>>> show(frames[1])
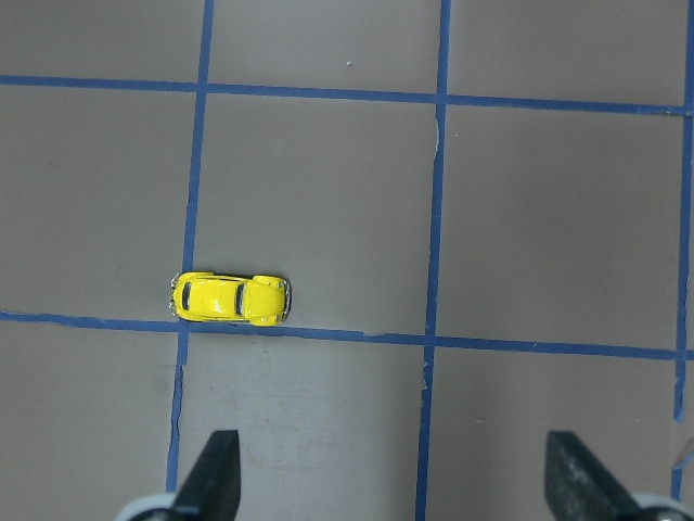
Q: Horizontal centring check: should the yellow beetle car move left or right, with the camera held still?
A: Right
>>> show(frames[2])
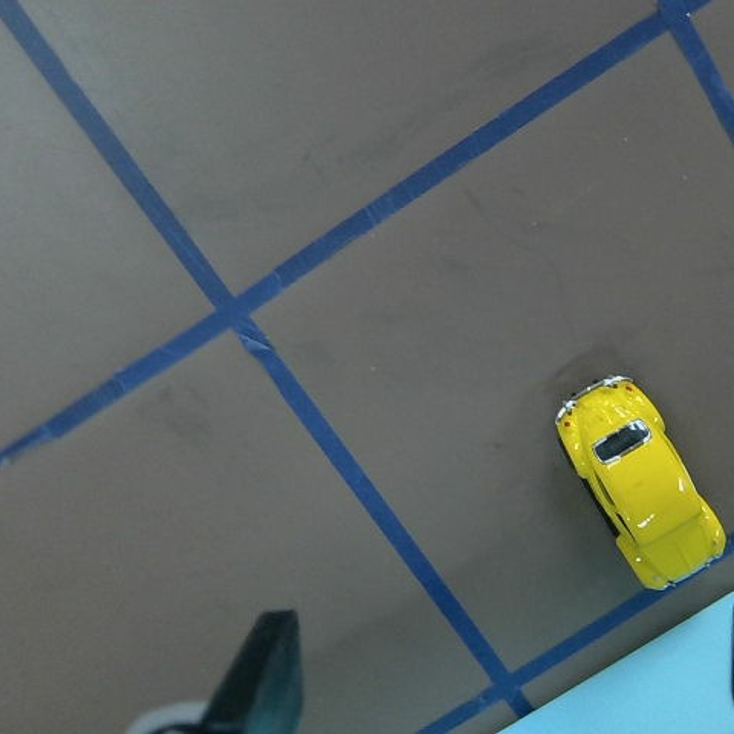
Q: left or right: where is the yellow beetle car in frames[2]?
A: Right
